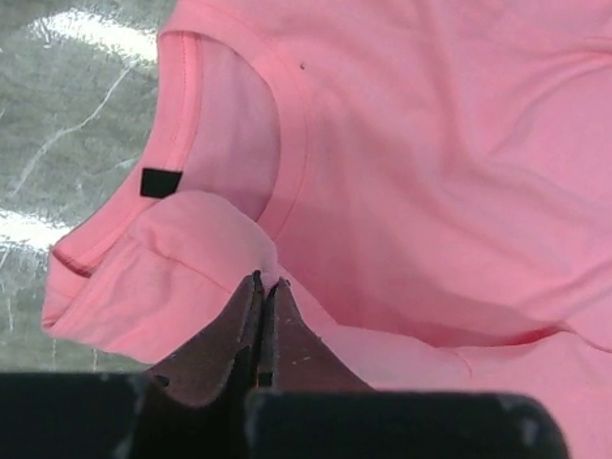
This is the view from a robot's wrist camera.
<question>Tell me the distance from the viewpoint to the surface at (210, 192). In cm, please.</question>
<answer>29.0 centimeters</answer>
<question>how far is it the surface at (202, 175) to the surface at (384, 324)
In cm, please.</question>
<answer>15.1 centimeters</answer>
<question>Guess how far the surface at (384, 324) is from the lens. In cm, please.</question>
<answer>33.6 centimeters</answer>
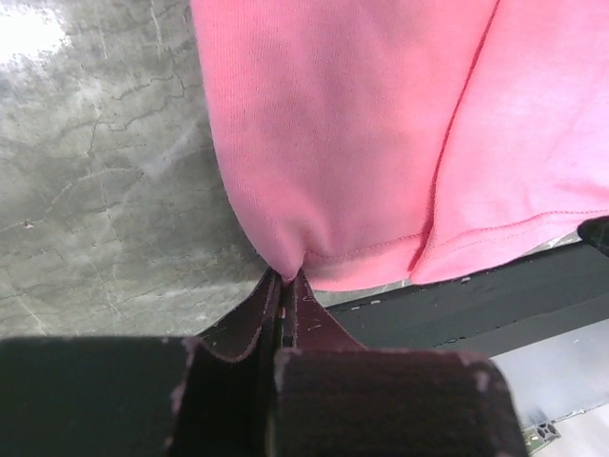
<question>Tell me the distance from the viewpoint to the surface at (524, 298). In cm, please.</question>
<answer>23.4 centimeters</answer>
<question>how far is it the surface at (524, 298) to the surface at (457, 213)
In cm, please.</question>
<answer>13.2 centimeters</answer>
<question>Guess how far the surface at (457, 213) is from the lens. In cm, please.</question>
<answer>14.3 centimeters</answer>
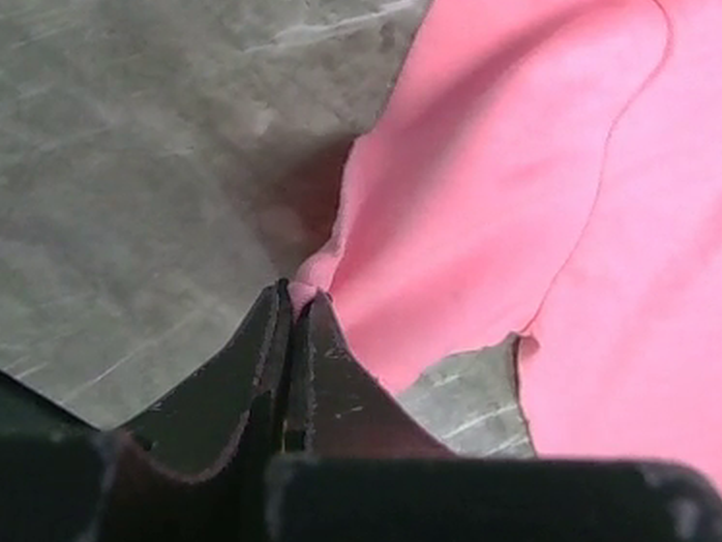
<question>Tell me the distance from the viewpoint to the surface at (359, 266). In cm, please.</question>
<answer>23.6 centimeters</answer>
<question>how far is it the surface at (442, 49) to the surface at (306, 31)
In cm, please.</question>
<answer>4.2 centimeters</answer>
<question>Guess how far the surface at (442, 49) is from the lens. In cm, please.</question>
<answer>21.1 centimeters</answer>
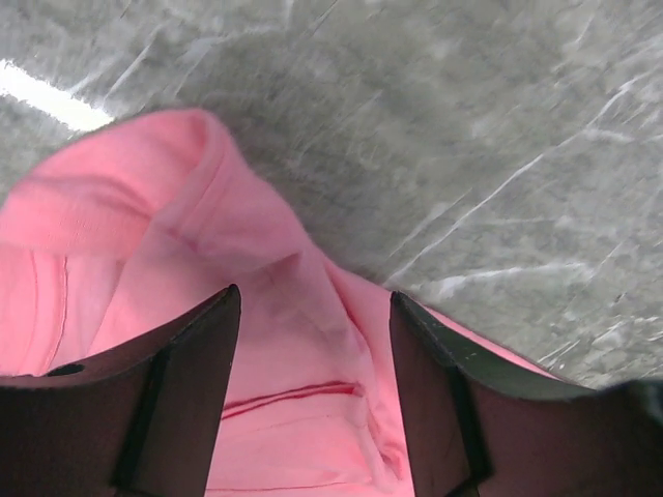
<question>Tell me the distance from the viewpoint to the surface at (262, 79). In cm, please.</question>
<answer>14.0 centimeters</answer>
<question>how far is it the surface at (262, 79) to the surface at (546, 259)
In cm, please.</question>
<answer>16.8 centimeters</answer>
<question>Guess how far the surface at (546, 259) is from the lens. In cm, please.</question>
<answer>21.2 centimeters</answer>
